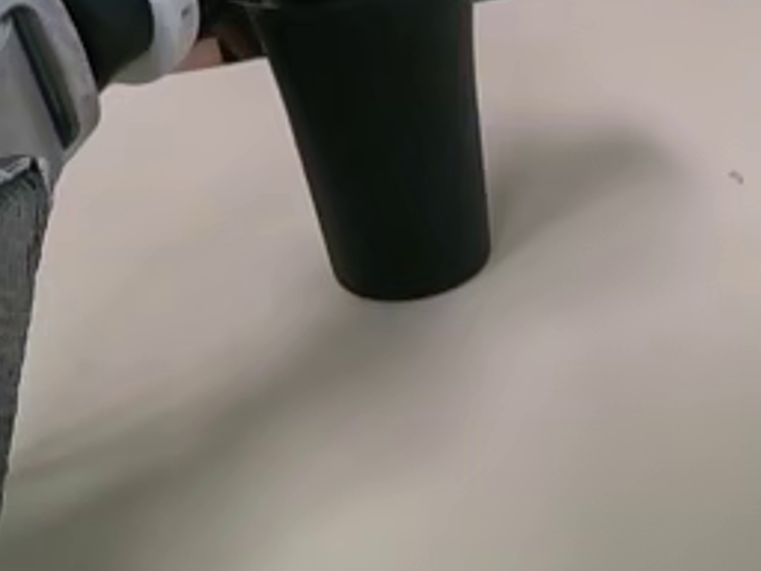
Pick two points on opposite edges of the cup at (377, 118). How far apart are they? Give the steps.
Actual size: about 6.1 cm
Edges: (293, 124), (477, 112)
Size in the image = sqrt((477 - 293)^2 + (124 - 112)^2) = 184 px
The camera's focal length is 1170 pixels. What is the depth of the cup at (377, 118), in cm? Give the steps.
Depth = focal length * actual size / size in the image = 1170 * 6.1 / 184 = 38.8 cm
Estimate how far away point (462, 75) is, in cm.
38.3
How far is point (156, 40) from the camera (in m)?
0.317
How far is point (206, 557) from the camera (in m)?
0.302
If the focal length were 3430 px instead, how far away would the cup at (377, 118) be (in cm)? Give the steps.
Depth = focal length * actual size / size in the image = 3430 * 6.1 / 184 = 113.7 cm
